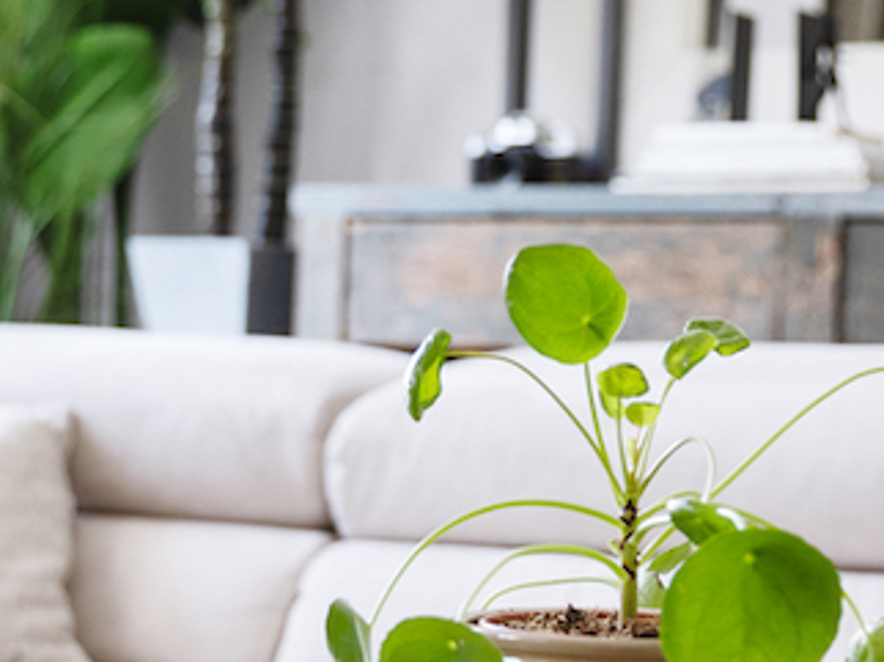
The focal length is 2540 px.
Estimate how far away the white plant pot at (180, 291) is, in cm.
395.3
